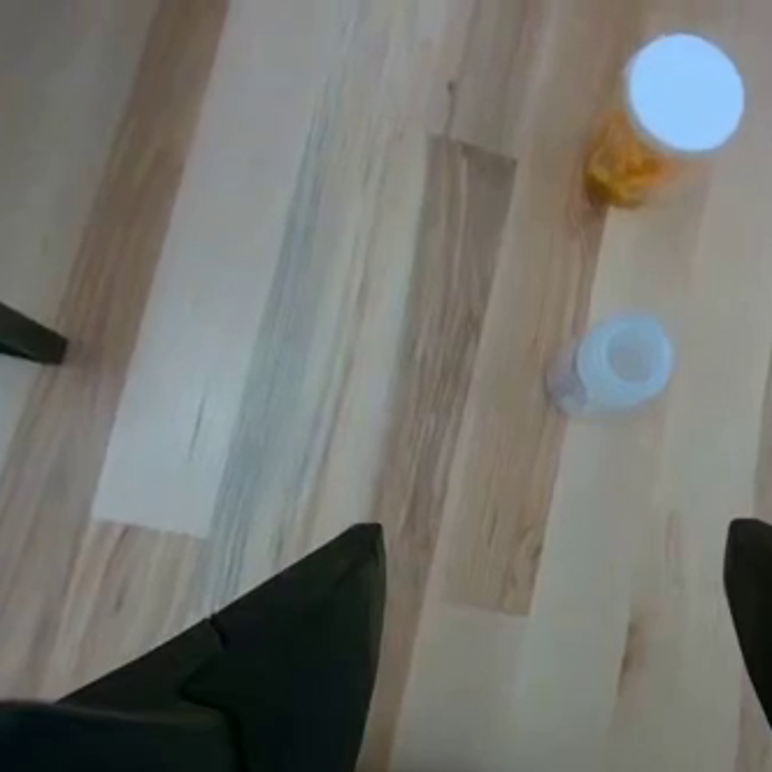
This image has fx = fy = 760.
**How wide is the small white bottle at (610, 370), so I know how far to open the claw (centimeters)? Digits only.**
3.1

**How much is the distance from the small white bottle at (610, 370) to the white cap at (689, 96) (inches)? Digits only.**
4.1

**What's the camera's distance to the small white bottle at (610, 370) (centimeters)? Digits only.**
26.4

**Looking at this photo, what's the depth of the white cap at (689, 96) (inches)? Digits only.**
10.7

